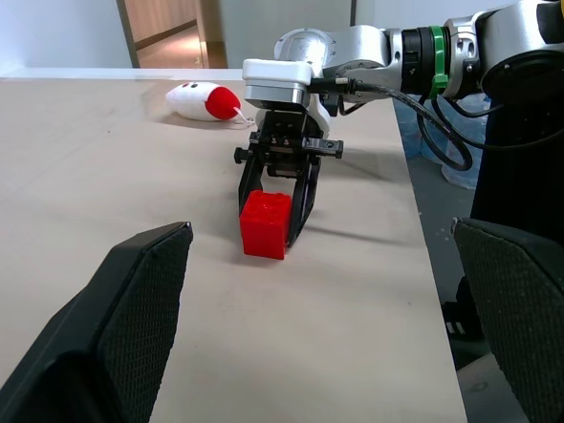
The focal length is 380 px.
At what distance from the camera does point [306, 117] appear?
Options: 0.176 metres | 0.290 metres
0.290 metres

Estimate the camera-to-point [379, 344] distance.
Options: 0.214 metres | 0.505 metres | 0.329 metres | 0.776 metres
0.214 metres

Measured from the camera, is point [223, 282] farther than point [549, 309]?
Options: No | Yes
Yes

